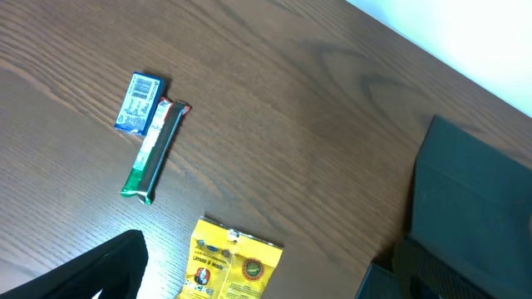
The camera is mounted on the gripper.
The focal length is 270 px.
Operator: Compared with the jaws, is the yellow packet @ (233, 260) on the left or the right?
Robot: left
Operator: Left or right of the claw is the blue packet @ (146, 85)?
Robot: left
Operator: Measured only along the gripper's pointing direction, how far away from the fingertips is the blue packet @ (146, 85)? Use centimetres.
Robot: 27 centimetres
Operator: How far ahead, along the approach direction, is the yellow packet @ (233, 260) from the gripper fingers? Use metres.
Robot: 0.17 metres
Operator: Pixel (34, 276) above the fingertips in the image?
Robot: no
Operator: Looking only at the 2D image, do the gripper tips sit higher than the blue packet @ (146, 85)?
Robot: no
